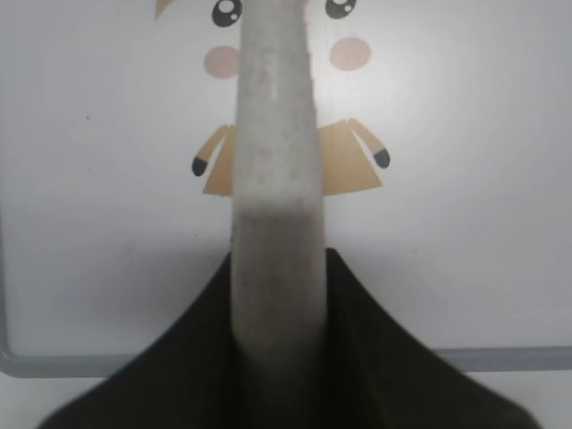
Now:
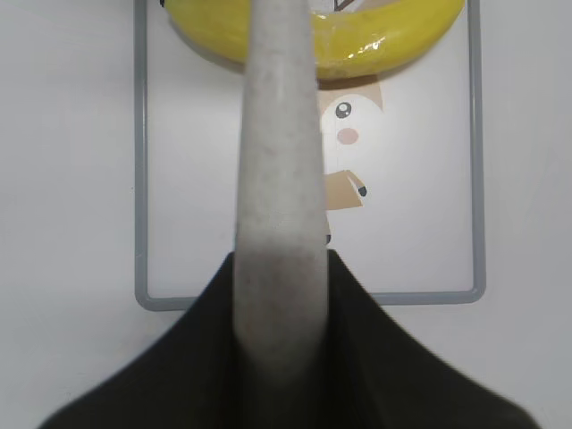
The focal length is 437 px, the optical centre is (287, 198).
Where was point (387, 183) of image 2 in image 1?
[430, 141]
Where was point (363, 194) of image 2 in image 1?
[383, 164]
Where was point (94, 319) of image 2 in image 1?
out of view
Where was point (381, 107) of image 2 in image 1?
out of view
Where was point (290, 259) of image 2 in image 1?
moved
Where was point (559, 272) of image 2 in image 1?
out of view
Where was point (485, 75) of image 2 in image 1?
out of view
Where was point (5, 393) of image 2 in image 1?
out of view
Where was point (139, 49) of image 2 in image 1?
out of view
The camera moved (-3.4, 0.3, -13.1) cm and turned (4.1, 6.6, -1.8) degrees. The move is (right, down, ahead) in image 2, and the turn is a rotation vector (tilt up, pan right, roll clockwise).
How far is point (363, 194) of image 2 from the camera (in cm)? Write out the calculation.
Same point in image 1: (383, 164)
Lens distortion: small
Without the rotation = (383, 164) rotated by (-4.1, -6.6, 1.8) degrees = (332, 198)
Disparity in x = 332 - 363 = -31 px
Pixels from centre = 332 - 287 = 45 px
Depth = (focal length × move right - pixels from centre × move ahead) / disparity = (437 × (-3.4) - 45 × (-13.1)) / (-31) = (-1485.8 - (-589.5)) / (-31) = -896.3 / (-31) = 28.9 cm
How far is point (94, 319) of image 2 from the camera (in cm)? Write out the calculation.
Same point in image 1: out of view, so can't triangulate
Estimated depth ≈ 28.6 cm
